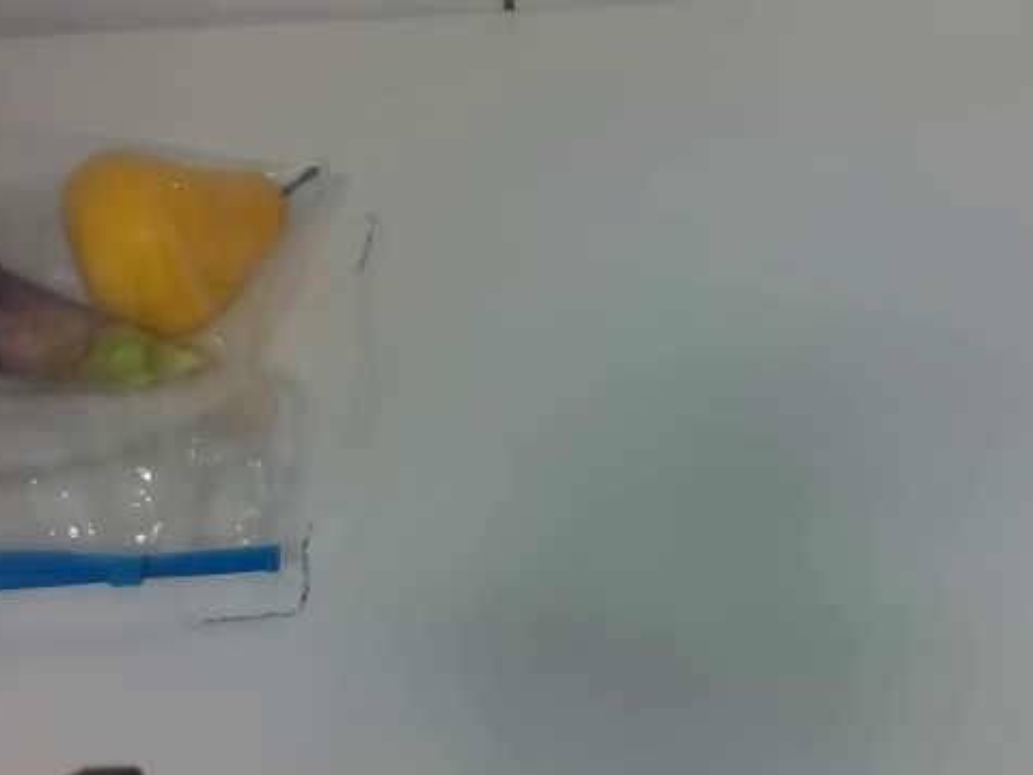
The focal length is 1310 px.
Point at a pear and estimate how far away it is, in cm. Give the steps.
Pixel: (171, 236)
Edge pixels: (64, 229), (262, 262)
Apparent size = √((262 - 64)² + (262 - 229)²) = 201 px
Physical size ≈ 7.6 cm
Depth = focal length · physical size / apparent size = 1310 · 7.6 / 201 = 49.5 cm
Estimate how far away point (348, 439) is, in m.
0.513
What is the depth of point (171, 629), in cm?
46.2
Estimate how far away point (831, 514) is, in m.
0.478
